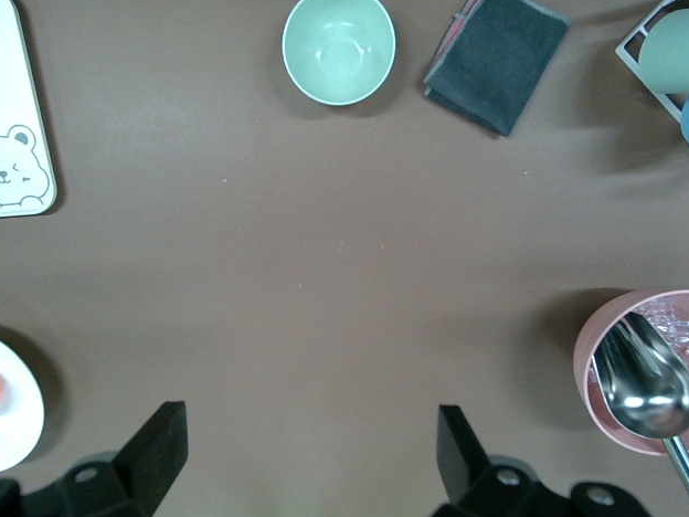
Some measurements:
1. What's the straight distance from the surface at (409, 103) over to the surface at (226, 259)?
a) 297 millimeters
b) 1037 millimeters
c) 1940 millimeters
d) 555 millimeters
a
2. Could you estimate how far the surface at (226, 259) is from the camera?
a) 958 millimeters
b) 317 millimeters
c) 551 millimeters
c
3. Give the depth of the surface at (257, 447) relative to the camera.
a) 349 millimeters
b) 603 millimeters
b
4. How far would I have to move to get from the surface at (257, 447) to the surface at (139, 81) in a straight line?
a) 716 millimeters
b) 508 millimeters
b
